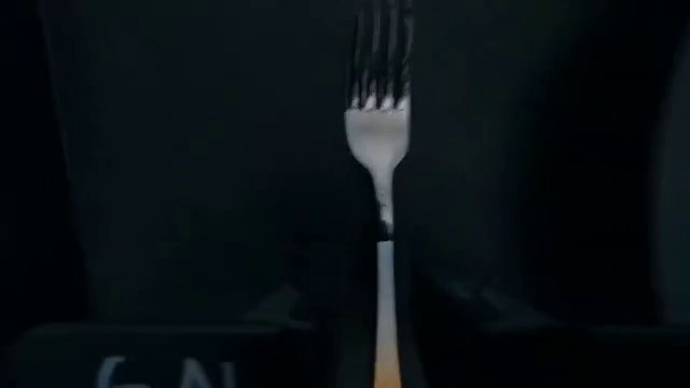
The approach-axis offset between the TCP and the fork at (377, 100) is 0.02 m.
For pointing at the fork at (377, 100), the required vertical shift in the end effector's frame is up.
